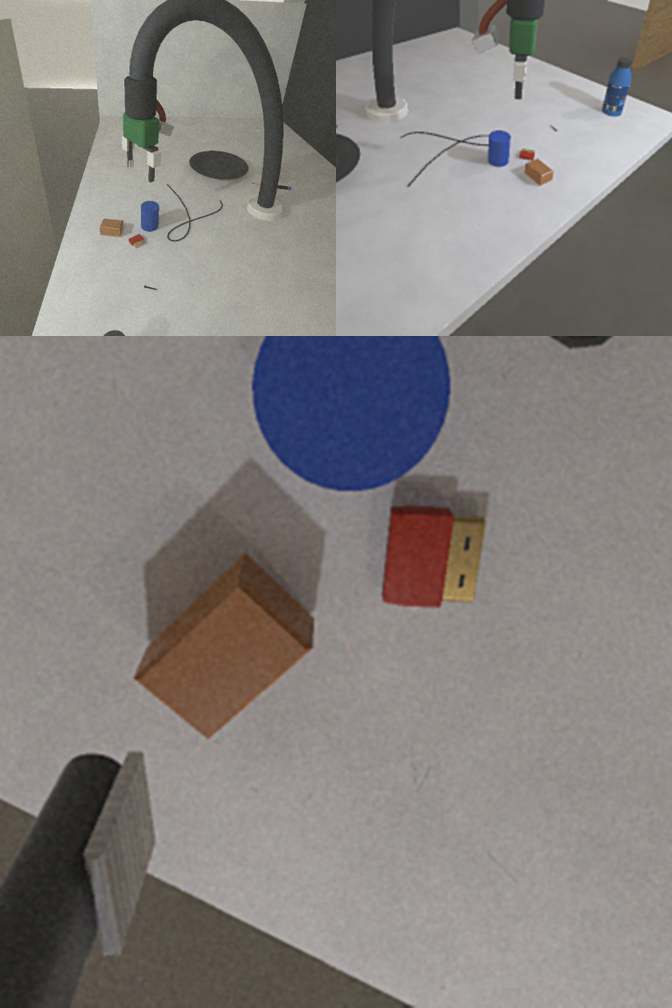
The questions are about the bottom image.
* **the cylinder at 351,400 vertical displacement from end effector boresight, wrist camera:** 30mm up.
* **the block at 225,647 horizontal side vs hand:** Left.
* **L/R of the plug at 432,556 w.r.t. gripper:** Right.
* **lens-to-cylinder at 351,400 distance:** 163mm.
* **the cylinder at 351,400 left/right from fingers:** 6mm to the left.
* **approach-axis distance from the jaw tips to the block at 225,647:** 133mm.
* **remaining stroke from the fingertips to the plug at 432,556:** 150mm.
